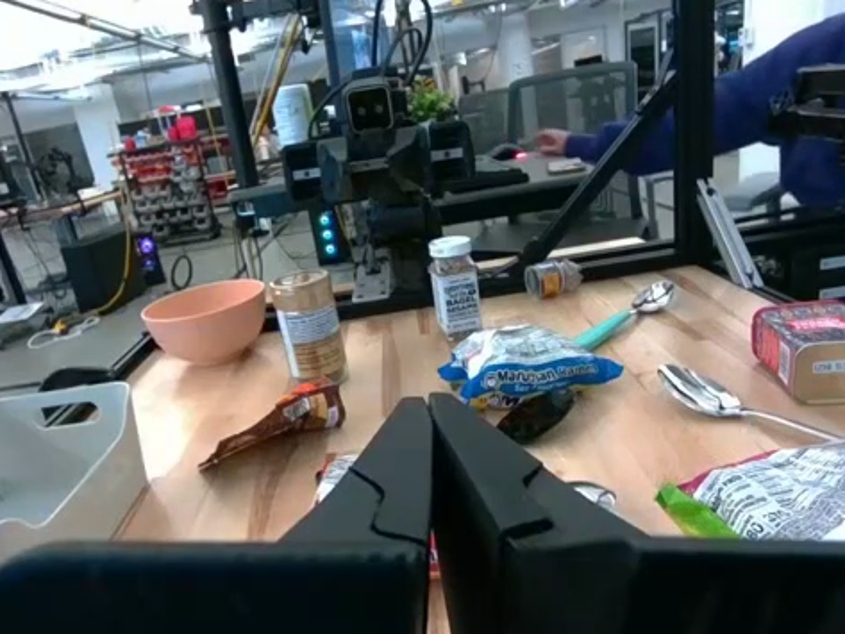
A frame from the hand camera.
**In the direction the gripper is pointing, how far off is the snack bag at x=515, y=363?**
12.2 in

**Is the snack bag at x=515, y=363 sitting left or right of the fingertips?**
Right

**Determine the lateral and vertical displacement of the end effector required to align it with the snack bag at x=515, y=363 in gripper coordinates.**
3.9 in right; 5.1 in down

